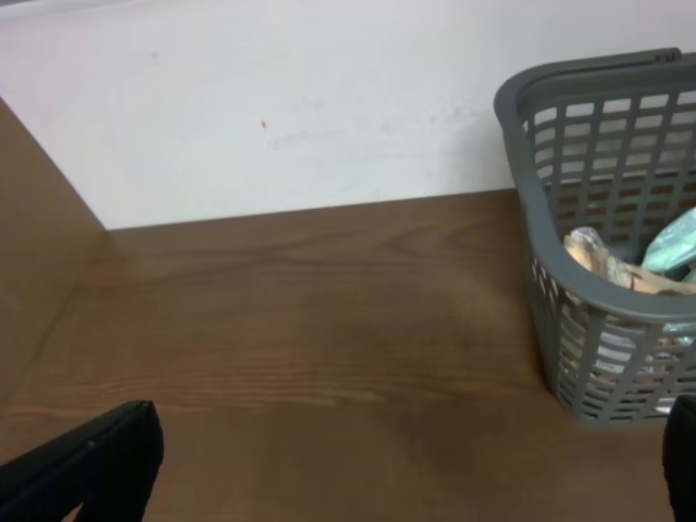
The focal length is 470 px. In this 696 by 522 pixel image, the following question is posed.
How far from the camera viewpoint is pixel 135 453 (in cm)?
9.3

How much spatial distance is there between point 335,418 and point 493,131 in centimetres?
44.7

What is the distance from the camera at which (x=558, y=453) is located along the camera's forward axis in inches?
18.33

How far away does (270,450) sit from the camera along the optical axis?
0.534 m

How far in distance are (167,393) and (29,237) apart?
0.320 metres

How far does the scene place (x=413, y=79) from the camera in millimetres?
616

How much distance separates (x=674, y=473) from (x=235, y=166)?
72.3 centimetres

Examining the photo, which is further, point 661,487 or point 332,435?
point 332,435

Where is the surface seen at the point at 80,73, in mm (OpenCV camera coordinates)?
(-353, -249, 648)

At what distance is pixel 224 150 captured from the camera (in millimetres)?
721

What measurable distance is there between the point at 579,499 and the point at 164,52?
698 mm

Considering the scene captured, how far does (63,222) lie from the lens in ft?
2.526

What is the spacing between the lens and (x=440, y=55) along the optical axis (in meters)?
0.590

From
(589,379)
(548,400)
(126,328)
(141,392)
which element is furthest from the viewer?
(126,328)

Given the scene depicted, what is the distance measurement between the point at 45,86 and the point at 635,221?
792 mm

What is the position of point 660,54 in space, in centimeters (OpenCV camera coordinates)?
(29.3, -19.4, 41.7)

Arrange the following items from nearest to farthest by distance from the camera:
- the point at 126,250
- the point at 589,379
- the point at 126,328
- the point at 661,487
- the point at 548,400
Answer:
the point at 589,379 → the point at 661,487 → the point at 548,400 → the point at 126,328 → the point at 126,250

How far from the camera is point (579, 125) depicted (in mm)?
468

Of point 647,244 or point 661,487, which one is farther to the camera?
point 647,244

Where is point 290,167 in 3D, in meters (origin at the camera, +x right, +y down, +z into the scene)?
(-0.087, -0.144, 0.736)

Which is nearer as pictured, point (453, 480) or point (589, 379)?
point (589, 379)

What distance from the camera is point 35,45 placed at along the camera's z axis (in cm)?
62.6

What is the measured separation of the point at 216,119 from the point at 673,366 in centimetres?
62.1
